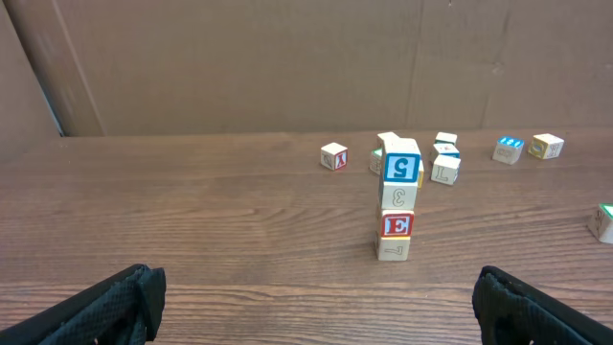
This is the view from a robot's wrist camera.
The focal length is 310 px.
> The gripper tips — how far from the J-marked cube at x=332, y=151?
0.385 metres
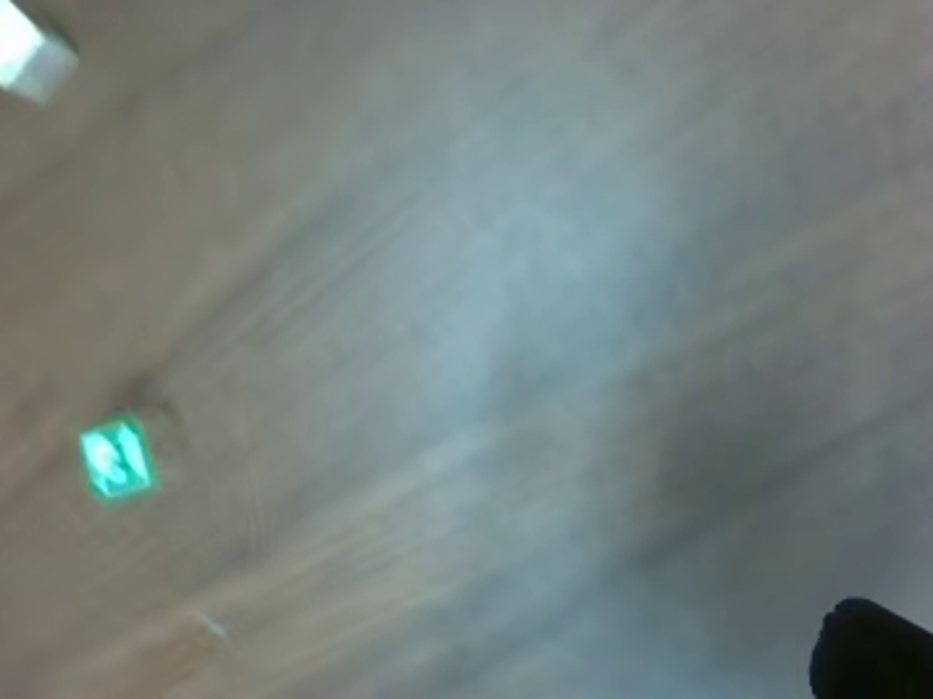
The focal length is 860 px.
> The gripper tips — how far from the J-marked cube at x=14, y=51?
0.365 metres
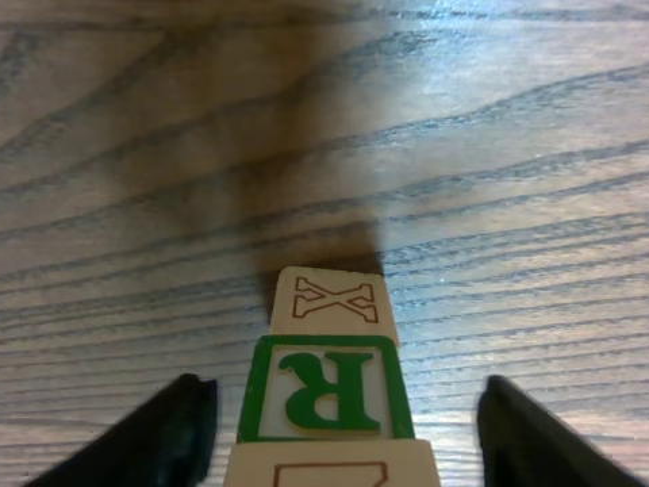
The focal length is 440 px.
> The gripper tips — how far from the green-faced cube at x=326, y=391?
0.015 metres
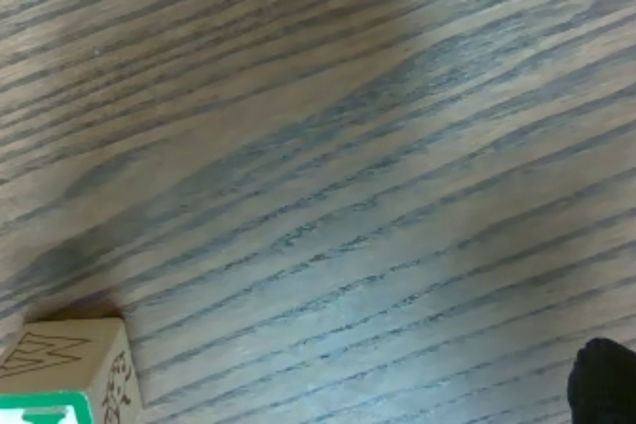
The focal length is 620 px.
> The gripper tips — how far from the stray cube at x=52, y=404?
0.073 metres
